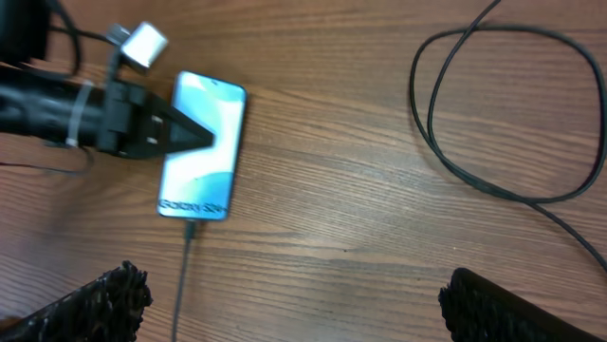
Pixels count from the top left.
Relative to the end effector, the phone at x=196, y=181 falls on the left.
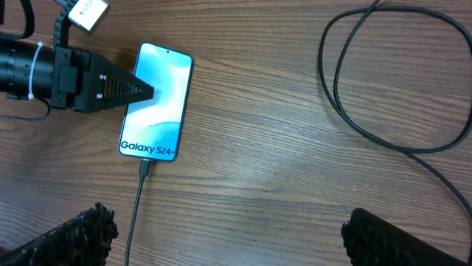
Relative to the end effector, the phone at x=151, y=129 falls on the left.
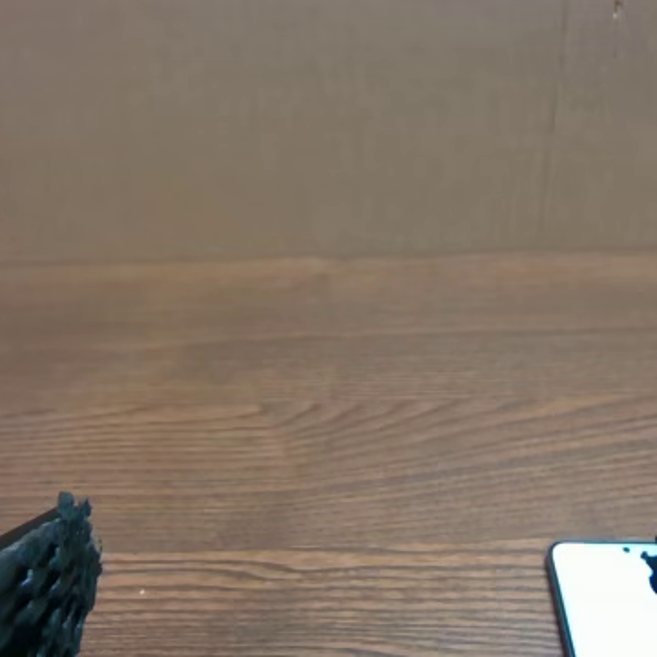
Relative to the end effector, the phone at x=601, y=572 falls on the right.
